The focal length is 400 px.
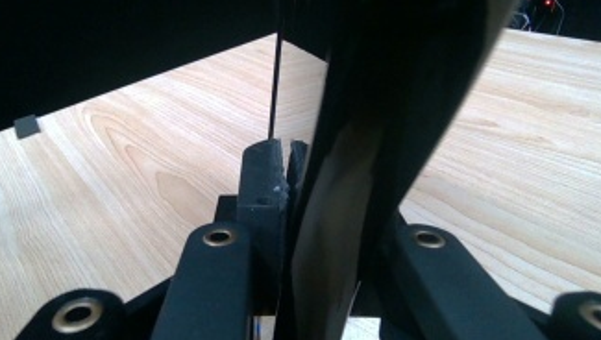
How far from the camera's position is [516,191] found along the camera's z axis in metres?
0.262

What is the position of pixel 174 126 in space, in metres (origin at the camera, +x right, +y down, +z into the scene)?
(-0.116, -0.040, 0.361)

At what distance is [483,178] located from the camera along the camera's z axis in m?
0.274

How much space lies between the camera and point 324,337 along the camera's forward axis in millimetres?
75

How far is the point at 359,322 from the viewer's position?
19.1 cm

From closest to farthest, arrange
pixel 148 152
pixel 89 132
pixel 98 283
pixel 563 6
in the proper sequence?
pixel 98 283 < pixel 148 152 < pixel 89 132 < pixel 563 6

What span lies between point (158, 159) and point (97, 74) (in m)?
0.803

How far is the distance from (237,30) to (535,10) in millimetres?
1273

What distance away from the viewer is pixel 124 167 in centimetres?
31.0

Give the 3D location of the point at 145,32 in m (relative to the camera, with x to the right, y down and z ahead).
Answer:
(-0.411, -0.365, 1.025)

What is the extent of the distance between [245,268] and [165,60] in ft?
3.753

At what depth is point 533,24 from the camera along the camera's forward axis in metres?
1.743

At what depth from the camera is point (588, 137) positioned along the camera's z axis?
30.5cm

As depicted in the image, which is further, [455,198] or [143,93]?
[143,93]

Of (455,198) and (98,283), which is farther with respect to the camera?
(455,198)

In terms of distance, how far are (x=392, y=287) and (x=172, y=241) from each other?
19.0 cm

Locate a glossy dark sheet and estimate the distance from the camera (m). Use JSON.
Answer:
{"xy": [394, 80], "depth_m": 0.046}

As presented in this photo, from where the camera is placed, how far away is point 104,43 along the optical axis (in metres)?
0.957
